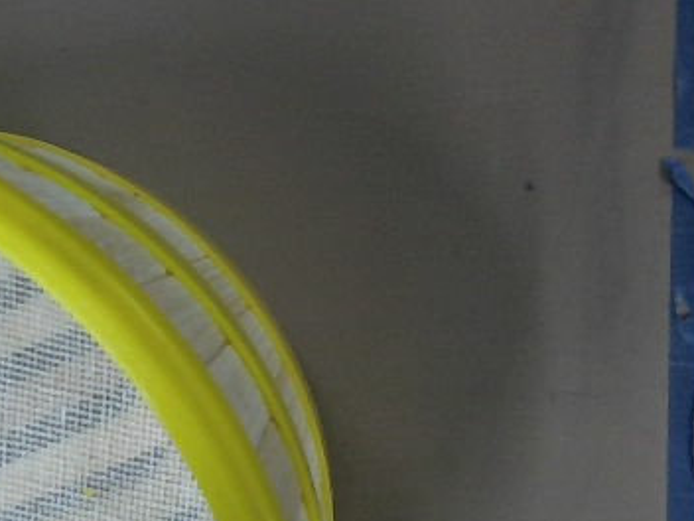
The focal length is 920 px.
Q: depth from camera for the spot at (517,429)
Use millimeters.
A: It's about 262 mm away.
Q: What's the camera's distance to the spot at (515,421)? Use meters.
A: Roughly 0.261 m from the viewpoint.
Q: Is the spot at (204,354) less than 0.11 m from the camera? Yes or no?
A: No.
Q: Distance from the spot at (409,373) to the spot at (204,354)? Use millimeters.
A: Just about 120 mm.
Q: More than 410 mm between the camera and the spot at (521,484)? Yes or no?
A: No.
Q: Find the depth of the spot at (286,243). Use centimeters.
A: Its depth is about 25.9 cm.
